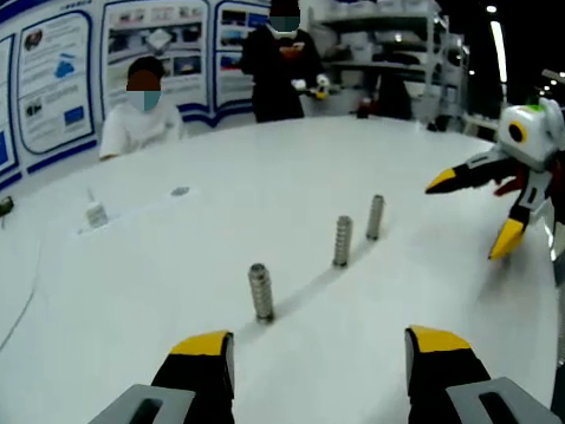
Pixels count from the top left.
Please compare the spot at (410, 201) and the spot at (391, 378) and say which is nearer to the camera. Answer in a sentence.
Of the spot at (391, 378) and the spot at (410, 201), the one nearer the lens is the spot at (391, 378).
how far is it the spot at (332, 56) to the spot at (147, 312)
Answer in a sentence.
The distance from the spot at (332, 56) to the spot at (147, 312) is 2931 mm.
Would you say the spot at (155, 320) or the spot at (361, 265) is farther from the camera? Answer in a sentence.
Checking the spot at (155, 320) against the spot at (361, 265), the farther from the camera turns out to be the spot at (361, 265).
